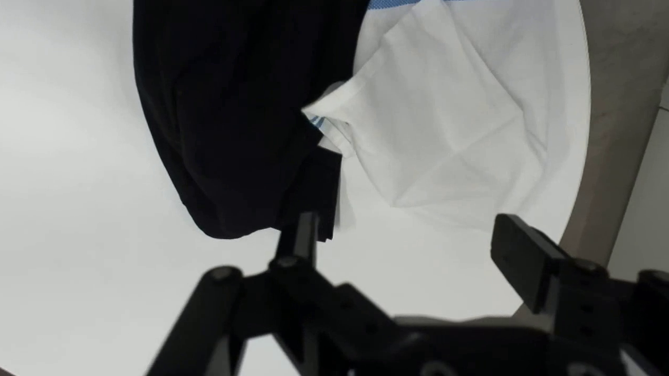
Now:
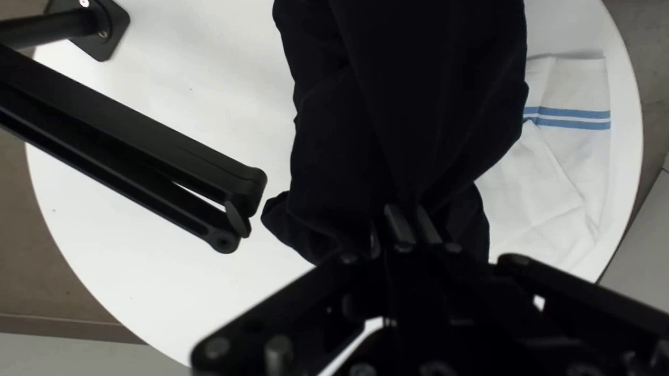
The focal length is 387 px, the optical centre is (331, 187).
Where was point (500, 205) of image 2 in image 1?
[406, 135]
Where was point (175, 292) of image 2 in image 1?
[38, 314]
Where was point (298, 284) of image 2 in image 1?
on the gripper
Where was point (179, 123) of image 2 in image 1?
out of view
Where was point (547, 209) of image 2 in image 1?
[470, 130]
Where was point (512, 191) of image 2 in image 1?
[416, 111]
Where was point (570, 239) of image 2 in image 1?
[511, 170]
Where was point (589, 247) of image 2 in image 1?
[538, 177]
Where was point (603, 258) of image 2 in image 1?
[562, 190]
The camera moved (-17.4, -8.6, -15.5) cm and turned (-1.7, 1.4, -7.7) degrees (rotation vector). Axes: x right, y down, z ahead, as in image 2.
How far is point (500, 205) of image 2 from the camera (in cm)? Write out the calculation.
Match in image 1: (406, 135)
Lens distortion: small
With the camera's turn undone = (406, 135) rotated by (1.7, -1.4, 7.7) degrees = (404, 133)
Disparity in x = 404 - 500 = -96 px
Pixels from centre = 404 - 331 = 73 px
Depth = (focal length * move right - pixels from centre * move ahead) / disparity = (387 * (-17.4) - 73 * (-15.5)) / (-96) = (-6733.8 - (-1131.5)) / (-96) = -5602.3 / (-96) = 58.4 cm
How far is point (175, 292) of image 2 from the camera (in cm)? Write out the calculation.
Match in image 1: (38, 314)
Lens distortion: small
With the camera's turn undone = (38, 314) rotated by (1.7, -1.4, 7.7) degrees = (11, 262)
Disparity in x = 11 - 175 = -164 px
Pixels from centre = 11 - 331 = -320 px
Depth = (focal length * move right - pixels from centre * move ahead) / disparity = (387 * (-17.4) - (-320) * (-15.5)) / (-164) = (-6733.8 - 4960) / (-164) = -11693.8 / (-164) = 71.3 cm
